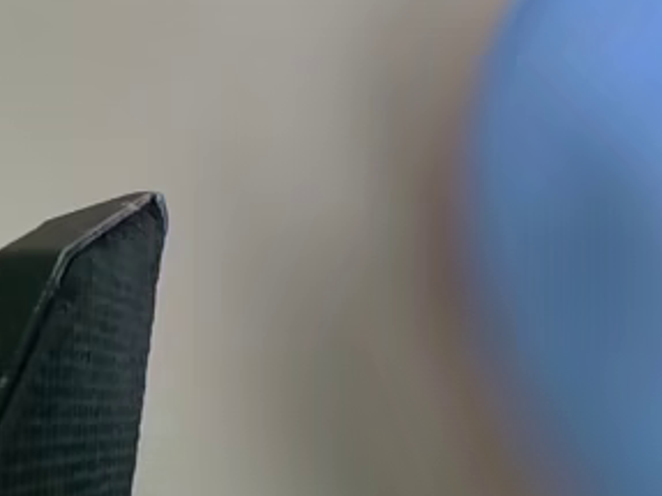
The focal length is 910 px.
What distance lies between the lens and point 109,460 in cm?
8.3

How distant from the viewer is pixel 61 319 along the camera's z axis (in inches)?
2.87

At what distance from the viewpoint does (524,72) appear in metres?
0.189

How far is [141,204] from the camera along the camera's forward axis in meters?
0.098

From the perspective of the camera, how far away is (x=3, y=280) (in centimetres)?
7.4

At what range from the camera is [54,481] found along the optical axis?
0.071 m
